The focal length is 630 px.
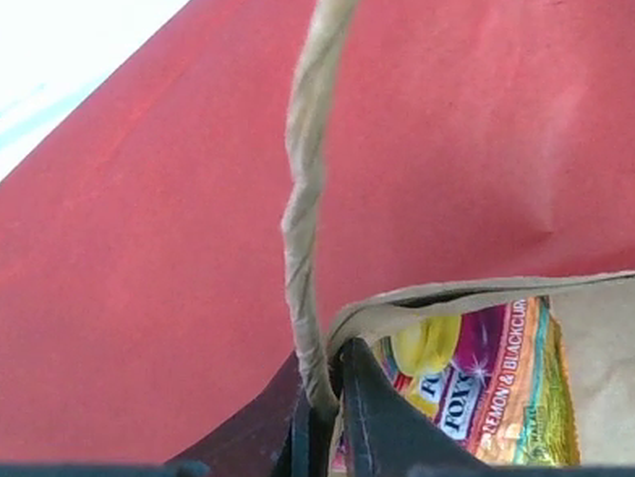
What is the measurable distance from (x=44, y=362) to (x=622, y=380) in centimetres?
22.6

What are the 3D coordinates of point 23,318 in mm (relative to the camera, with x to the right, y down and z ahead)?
(-115, 32, 249)

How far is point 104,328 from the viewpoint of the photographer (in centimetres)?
22.7

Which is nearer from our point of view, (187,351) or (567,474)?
(567,474)

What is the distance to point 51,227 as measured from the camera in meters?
0.253

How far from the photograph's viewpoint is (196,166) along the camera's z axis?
0.218 metres

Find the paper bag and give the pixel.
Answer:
[601,88]

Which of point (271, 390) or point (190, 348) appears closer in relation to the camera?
point (271, 390)

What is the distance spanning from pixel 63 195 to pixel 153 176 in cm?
4.8

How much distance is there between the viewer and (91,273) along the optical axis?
23.6cm

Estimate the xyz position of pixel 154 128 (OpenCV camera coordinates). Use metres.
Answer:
(-0.058, -0.039, 0.232)

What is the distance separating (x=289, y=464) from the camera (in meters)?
0.079

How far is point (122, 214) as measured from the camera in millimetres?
234

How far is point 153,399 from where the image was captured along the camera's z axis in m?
0.207

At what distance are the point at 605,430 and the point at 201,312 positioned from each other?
16.8 centimetres

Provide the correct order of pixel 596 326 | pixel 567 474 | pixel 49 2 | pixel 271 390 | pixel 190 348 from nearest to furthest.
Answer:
1. pixel 567 474
2. pixel 271 390
3. pixel 190 348
4. pixel 596 326
5. pixel 49 2

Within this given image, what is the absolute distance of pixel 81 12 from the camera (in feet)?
1.485
